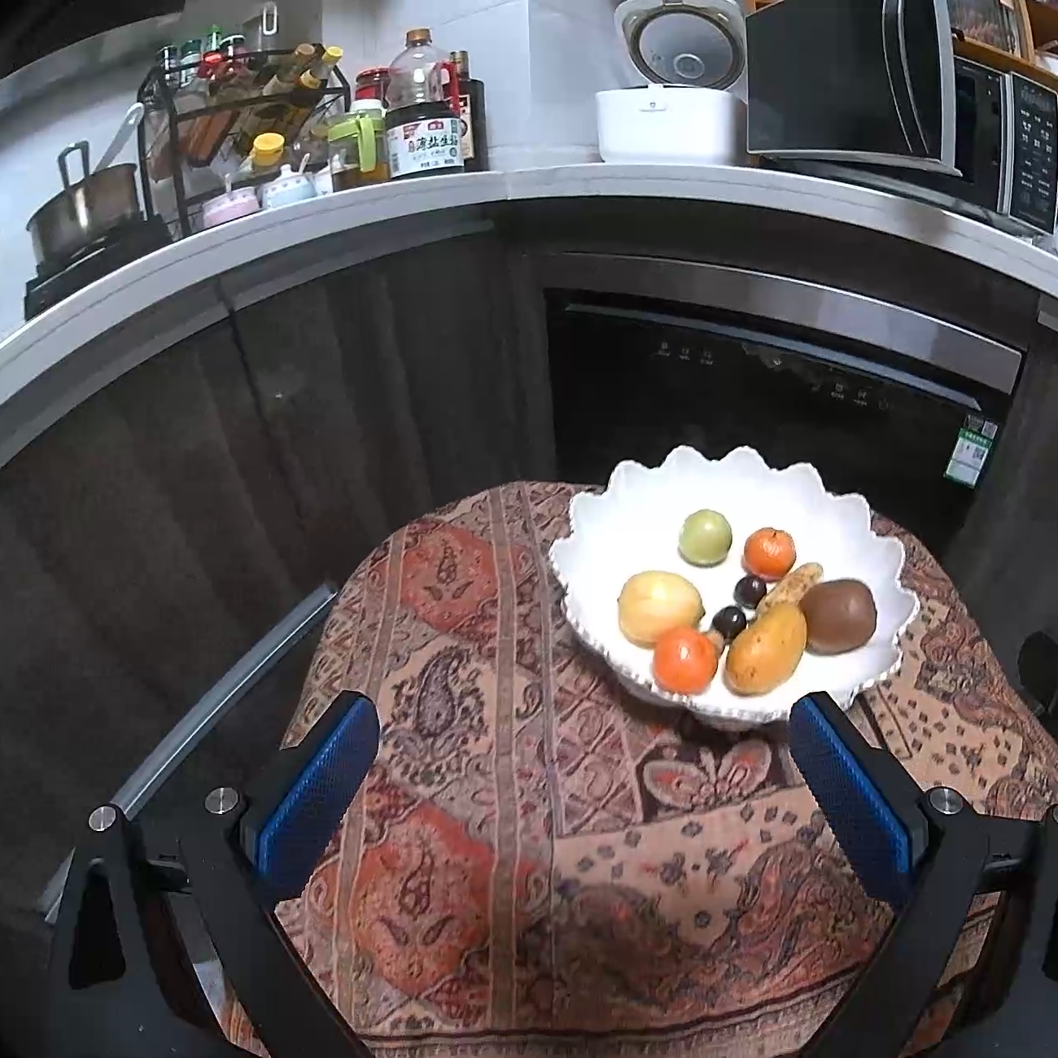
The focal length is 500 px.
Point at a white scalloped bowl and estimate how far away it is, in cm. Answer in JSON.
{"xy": [622, 531], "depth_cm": 43.4}
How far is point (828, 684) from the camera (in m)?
0.324
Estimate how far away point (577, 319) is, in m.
0.609
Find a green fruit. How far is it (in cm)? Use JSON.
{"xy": [704, 538], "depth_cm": 41.9}
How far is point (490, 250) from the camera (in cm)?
55.2
